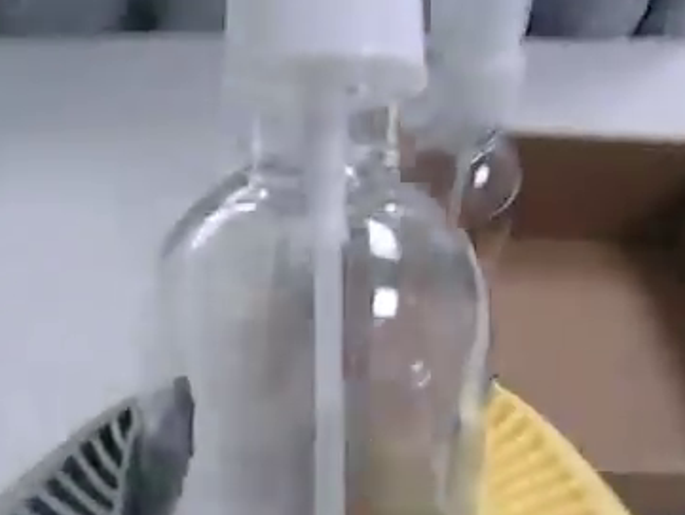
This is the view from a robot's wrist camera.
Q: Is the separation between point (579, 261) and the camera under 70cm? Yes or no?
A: yes
